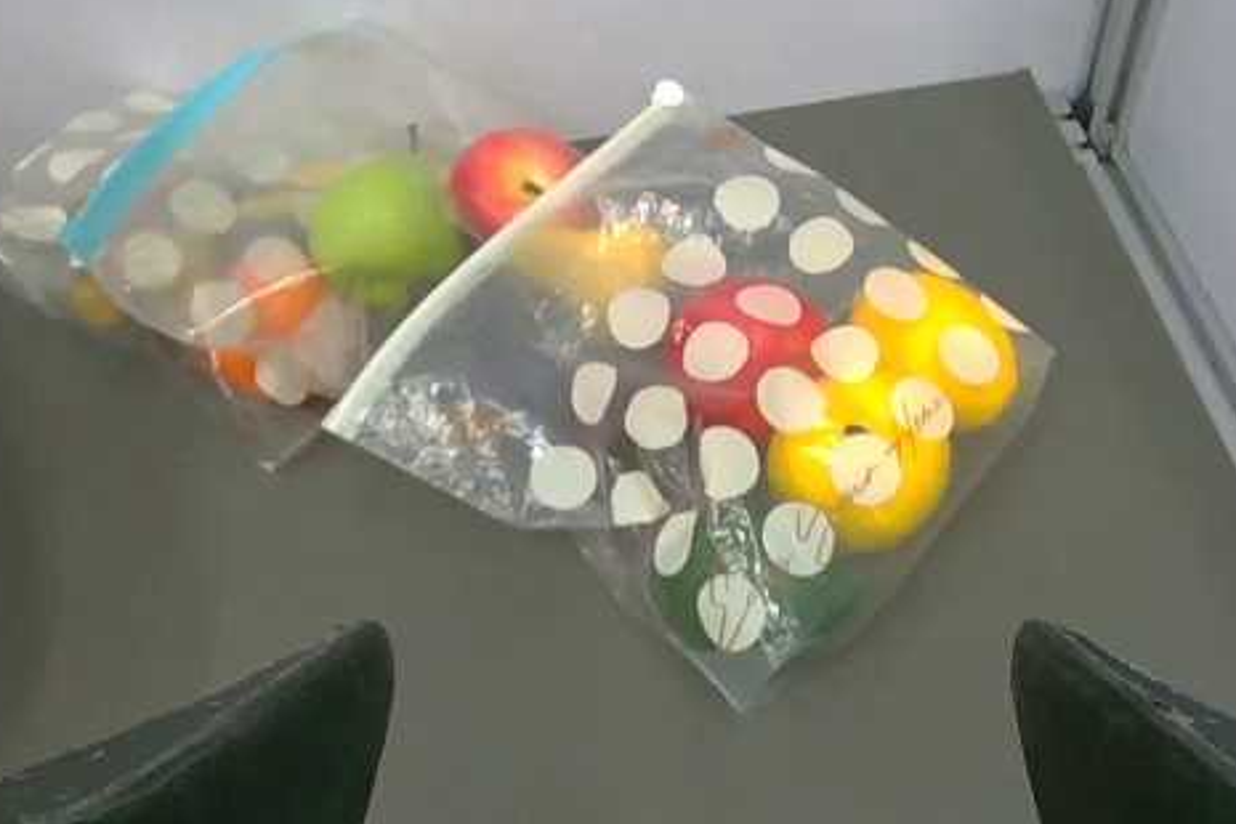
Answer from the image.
width across the red fruit at (753, 328) (centimetres): 6
distance camera to the red fruit at (753, 328) (centimetres): 45
